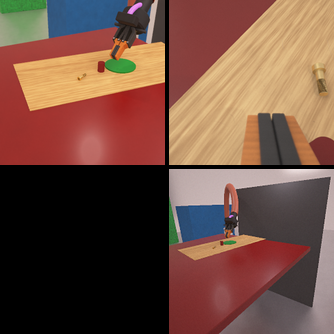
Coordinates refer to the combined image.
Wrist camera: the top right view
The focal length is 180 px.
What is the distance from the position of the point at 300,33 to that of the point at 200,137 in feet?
0.513

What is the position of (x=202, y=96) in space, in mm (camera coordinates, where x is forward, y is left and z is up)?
(161, 44, -13)

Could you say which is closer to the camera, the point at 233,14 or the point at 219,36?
the point at 219,36

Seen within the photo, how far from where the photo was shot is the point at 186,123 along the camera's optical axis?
0.148 m

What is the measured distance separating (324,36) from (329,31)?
0.013m

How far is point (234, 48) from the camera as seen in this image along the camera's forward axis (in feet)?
0.632

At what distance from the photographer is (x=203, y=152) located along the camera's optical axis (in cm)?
13.7

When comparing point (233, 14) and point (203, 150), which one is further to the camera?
point (233, 14)

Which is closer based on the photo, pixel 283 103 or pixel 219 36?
pixel 283 103

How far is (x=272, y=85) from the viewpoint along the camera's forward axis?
17.1 centimetres

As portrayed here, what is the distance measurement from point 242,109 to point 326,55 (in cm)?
10.9

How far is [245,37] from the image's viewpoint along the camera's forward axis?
0.664 feet

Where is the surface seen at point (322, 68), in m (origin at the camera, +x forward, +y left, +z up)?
(0.170, -0.067, 0.014)

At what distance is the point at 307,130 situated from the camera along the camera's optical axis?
0.150 m

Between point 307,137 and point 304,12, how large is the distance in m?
0.160

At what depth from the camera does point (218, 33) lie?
20.6cm

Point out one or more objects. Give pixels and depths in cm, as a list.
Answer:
- bolt (320, 78): 16.7 cm
- cap (327, 151): 11.5 cm

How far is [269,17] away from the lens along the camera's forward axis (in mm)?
222
